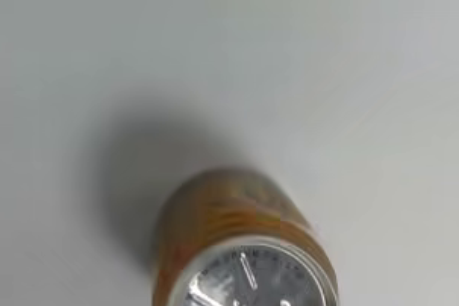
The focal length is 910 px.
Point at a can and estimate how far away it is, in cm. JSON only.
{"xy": [246, 288], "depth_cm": 30.3}
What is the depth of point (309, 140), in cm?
38.9
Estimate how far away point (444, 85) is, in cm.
39.0
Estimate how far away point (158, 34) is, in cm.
38.1
